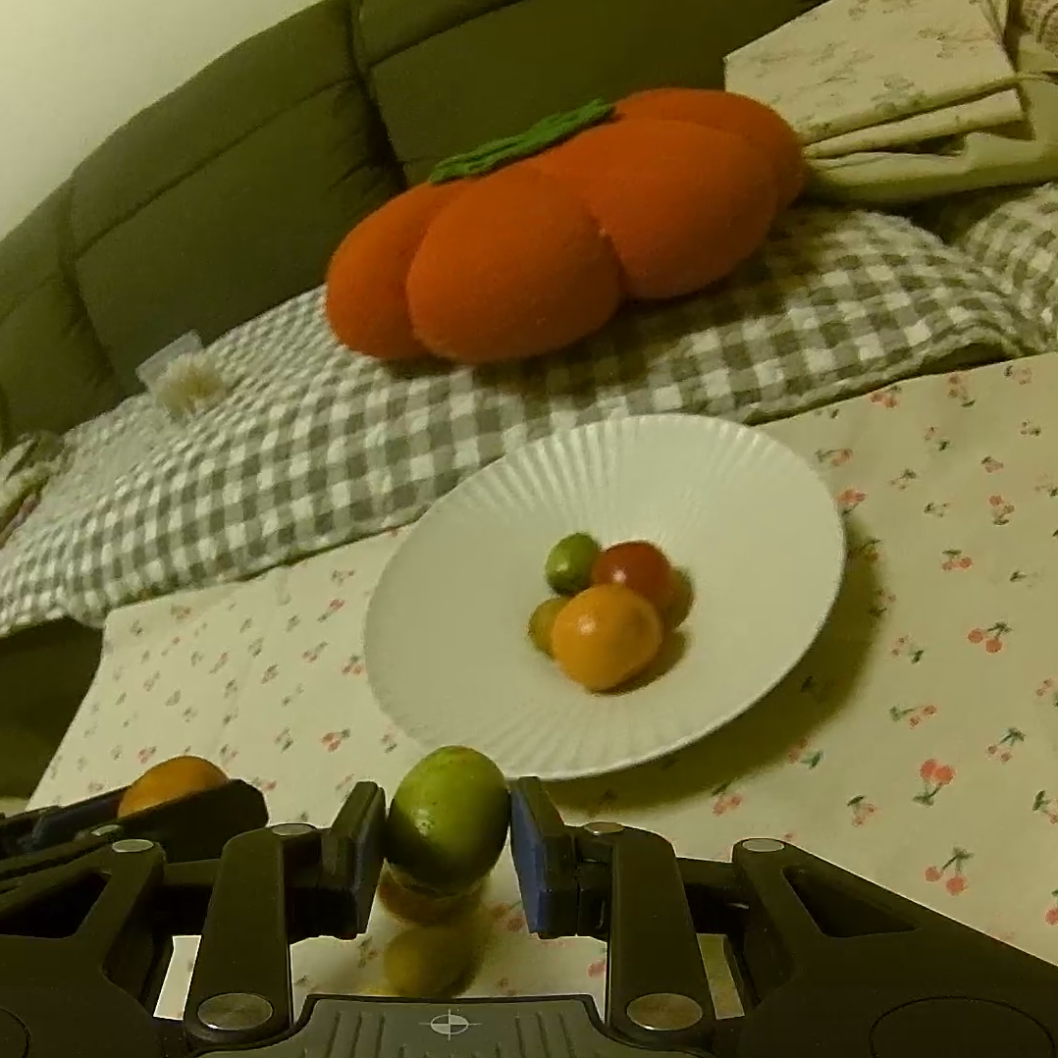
Query: Which way should I push the green fruit at (448, 818) to get it farther from the red fruit at (638, 565): left or right, from the camera's view?
Result: left
Query: Which way should the camera pan to push the white ribbed plate at (720, 494) further from the centre of the view, right or left?
Result: left
Query: With depth measured from the camera, does `depth(the red fruit at (638, 565)) < depth(the green fruit at (448, 818))` hold?
Result: no
Query: Suppose a radar at the camera lens pinged once. Would the echo off the red fruit at (638, 565) arrive after the echo off the green fruit at (448, 818)?
Result: yes
Query: Suppose two copies of the white ribbed plate at (720, 494) slid sideways at the same speed in opposite directions. Which way, left or right, is the one that exits the photo last going?
Result: left
Query: If a cursor that belongs on the red fruit at (638, 565) sat on the green fruit at (448, 818) instead, which way would it be off, left or right?
Result: left
